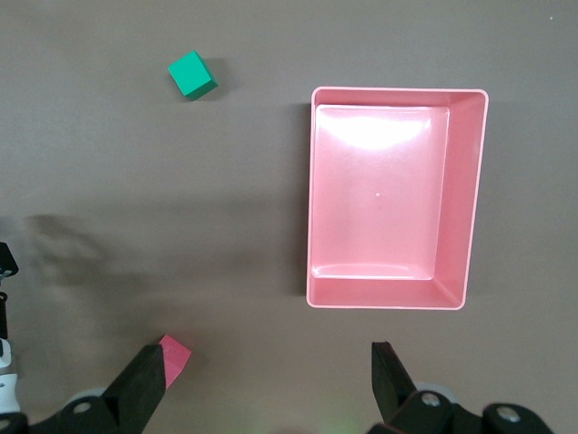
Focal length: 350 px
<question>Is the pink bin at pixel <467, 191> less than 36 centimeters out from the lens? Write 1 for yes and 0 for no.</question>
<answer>0</answer>
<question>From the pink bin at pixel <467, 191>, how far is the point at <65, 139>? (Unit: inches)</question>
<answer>It comes to 25.8 inches.</answer>
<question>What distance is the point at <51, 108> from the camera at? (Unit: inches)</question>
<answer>23.2 inches from the camera.</answer>
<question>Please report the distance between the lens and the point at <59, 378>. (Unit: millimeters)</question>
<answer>Depth: 691 millimeters.</answer>
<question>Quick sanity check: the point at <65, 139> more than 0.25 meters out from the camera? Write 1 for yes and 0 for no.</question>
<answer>1</answer>
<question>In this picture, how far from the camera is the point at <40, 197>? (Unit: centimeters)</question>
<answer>It's roughly 61.9 centimeters from the lens.</answer>
